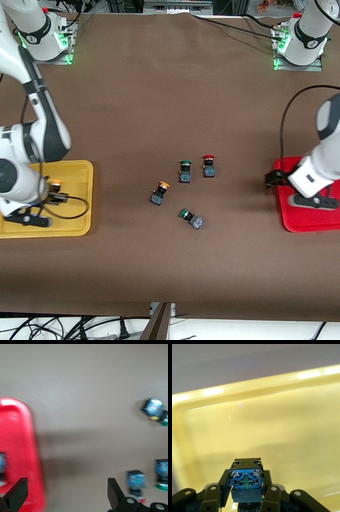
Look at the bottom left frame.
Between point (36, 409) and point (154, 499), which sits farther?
point (154, 499)

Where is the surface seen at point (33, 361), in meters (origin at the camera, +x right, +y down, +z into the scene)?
(-0.110, -0.144, 0.288)

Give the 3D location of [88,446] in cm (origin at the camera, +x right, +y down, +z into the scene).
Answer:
(0.9, 4.4, 33.2)

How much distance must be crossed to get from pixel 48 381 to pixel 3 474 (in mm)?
221

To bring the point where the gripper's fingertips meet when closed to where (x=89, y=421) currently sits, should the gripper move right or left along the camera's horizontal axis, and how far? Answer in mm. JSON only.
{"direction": "right", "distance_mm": 32}

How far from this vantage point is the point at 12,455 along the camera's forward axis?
0.960ft

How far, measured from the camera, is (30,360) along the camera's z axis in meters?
0.286

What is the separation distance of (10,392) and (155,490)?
0.451 metres

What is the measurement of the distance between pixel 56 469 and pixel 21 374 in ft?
0.745

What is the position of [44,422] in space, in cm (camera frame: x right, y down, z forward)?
(-8.9, -1.2, 30.4)

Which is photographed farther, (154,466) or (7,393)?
(154,466)

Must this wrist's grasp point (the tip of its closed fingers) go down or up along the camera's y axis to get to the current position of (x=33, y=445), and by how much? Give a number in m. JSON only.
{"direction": "up", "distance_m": 0.028}

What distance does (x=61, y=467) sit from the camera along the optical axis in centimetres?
32.1

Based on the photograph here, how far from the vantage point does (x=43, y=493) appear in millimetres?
316

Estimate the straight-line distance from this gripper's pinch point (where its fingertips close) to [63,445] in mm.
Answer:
160

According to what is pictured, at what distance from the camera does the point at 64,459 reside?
32.1 centimetres

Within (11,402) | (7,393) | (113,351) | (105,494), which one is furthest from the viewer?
(105,494)

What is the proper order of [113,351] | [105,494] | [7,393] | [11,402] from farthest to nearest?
[105,494] → [113,351] → [7,393] → [11,402]

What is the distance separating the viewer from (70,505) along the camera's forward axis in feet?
1.094

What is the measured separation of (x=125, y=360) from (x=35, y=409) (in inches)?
9.66

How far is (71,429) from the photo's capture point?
0.319m

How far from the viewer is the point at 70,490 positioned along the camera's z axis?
1.085 ft

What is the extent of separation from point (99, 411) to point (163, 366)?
0.207 meters

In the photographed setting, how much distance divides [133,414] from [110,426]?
0.068m

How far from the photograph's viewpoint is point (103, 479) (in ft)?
1.144

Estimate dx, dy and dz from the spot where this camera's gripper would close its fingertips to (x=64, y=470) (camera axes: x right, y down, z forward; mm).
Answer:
(-28, 37, 160)
